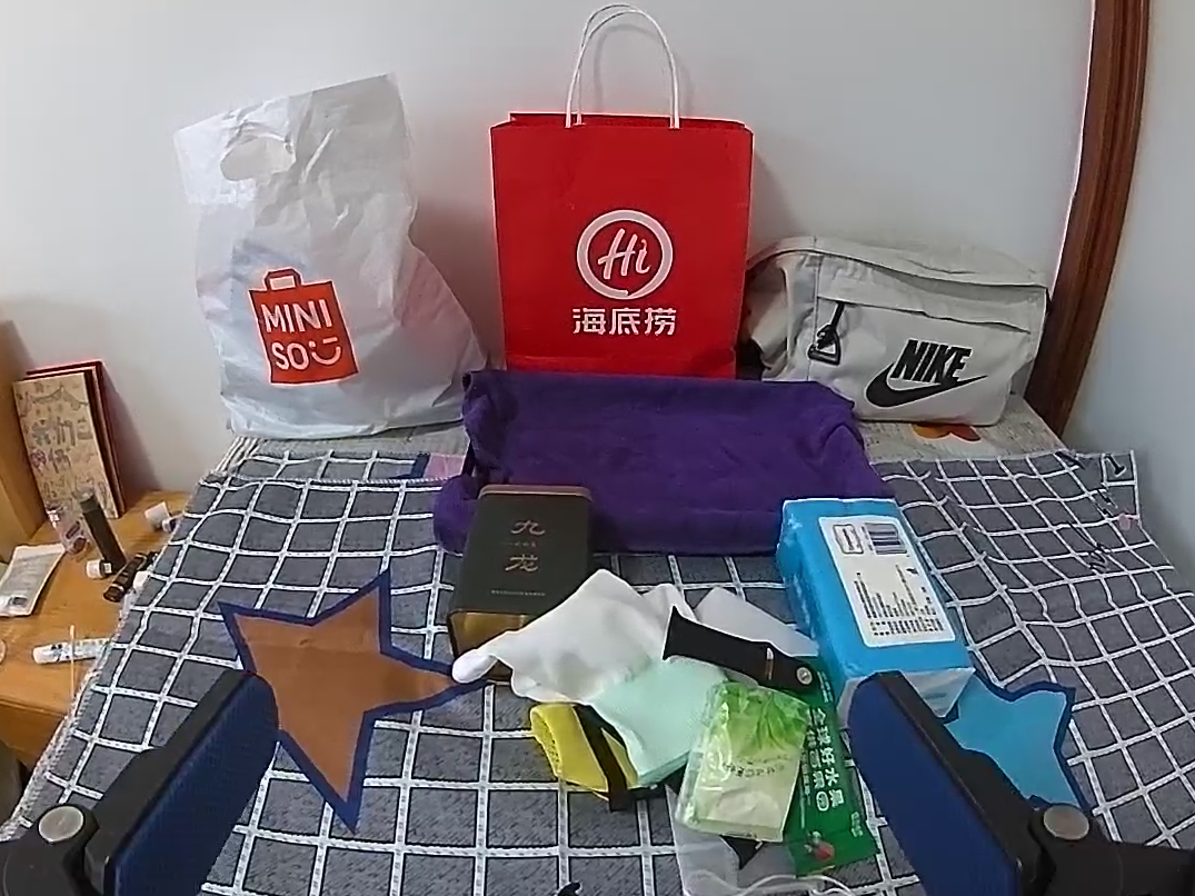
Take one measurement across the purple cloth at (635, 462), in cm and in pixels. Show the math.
Actual size ≈ 33.9 cm
Endpoints: (467, 460), (869, 466)
Apparent size = √((869 − 467)² + (466 − 460)²) = 402 px
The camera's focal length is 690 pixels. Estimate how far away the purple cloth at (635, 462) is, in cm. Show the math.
Distance from the camera = focal length × actual size ÷ apparent size = 690 × 33.9 ÷ 402 = 58.2 cm
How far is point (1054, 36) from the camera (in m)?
0.53
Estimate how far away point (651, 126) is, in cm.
52.4
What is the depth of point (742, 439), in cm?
61.4
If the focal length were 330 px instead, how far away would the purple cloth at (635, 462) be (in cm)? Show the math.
Distance from the camera = focal length × actual size ÷ apparent size = 330 × 33.9 ÷ 402 = 27.8 cm
